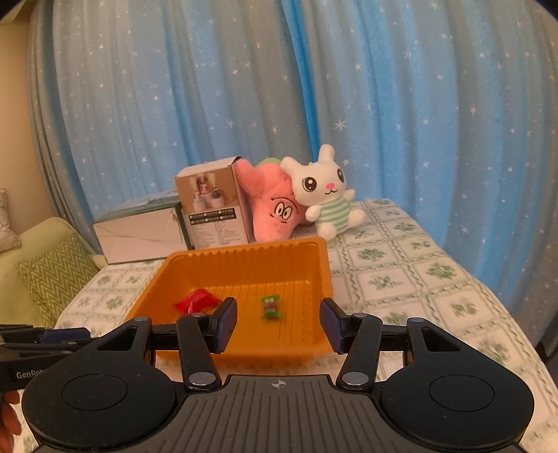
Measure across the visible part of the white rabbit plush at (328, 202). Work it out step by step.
True size ≈ 15.6 cm
Edges: (309, 164), (343, 231)
Size in pixels = √((343 - 309)² + (231 - 164)²) = 75 px
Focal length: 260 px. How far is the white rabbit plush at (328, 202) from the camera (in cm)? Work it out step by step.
Depth = focal length · true size / size in pixels = 260 · 15.6 / 75 = 54.1 cm
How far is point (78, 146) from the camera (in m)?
0.977
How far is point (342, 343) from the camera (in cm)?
9.2
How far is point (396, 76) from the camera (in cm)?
57.2
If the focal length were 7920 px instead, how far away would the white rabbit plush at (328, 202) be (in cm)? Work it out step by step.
Depth = focal length · true size / size in pixels = 7920 · 15.6 / 75 = 1647.4 cm
